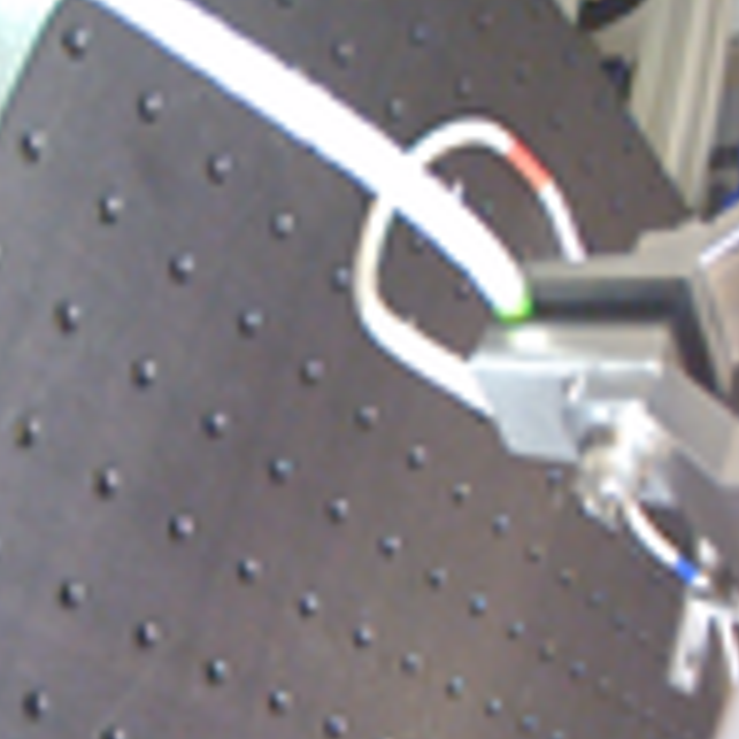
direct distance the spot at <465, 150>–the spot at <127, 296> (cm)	13.5
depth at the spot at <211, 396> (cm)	22.5
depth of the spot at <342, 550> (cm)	25.5
